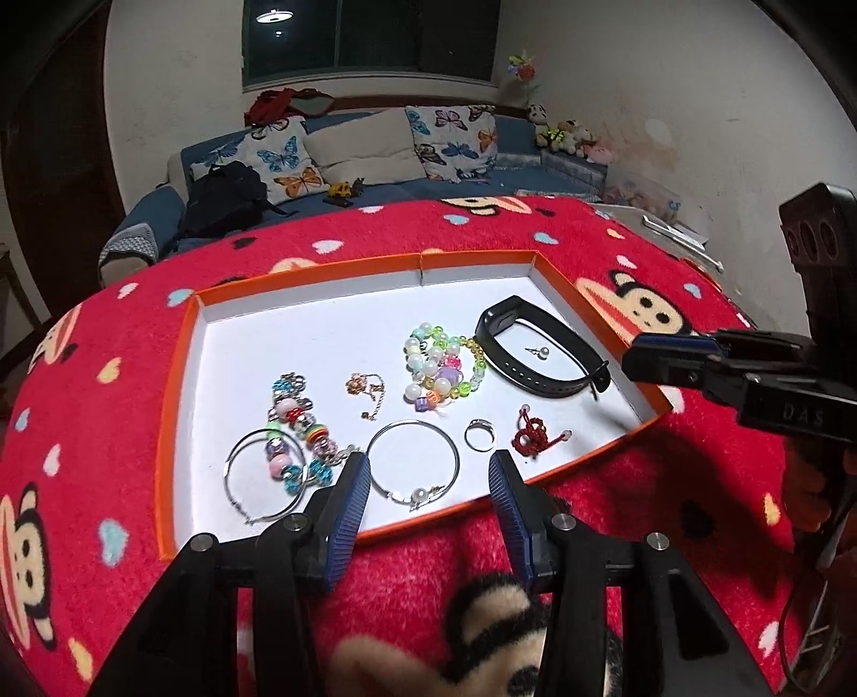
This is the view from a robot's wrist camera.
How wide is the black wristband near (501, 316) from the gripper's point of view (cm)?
about 8.7 cm
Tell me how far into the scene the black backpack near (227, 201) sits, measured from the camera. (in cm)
about 98.0 cm
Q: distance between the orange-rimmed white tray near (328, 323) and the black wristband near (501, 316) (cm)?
about 12.5 cm
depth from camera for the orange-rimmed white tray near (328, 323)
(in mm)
about 233 mm
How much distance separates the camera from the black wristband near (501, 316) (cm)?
about 22.6 cm
